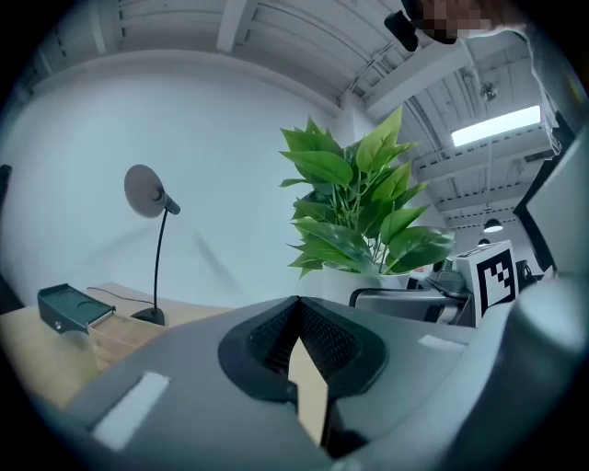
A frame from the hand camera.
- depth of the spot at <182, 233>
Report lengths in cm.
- Approximately 58cm
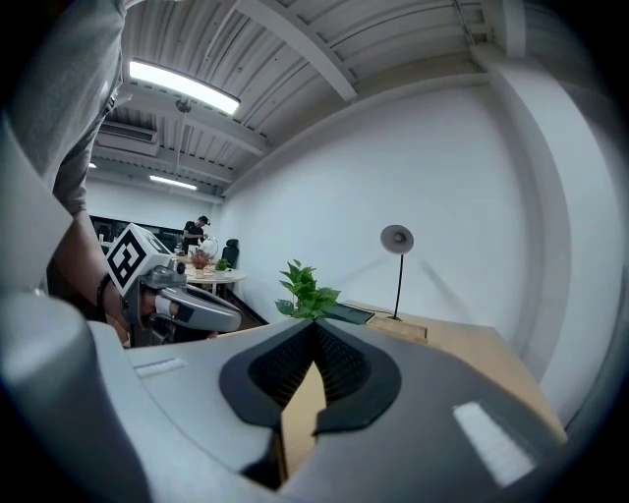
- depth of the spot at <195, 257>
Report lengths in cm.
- Approximately 105cm
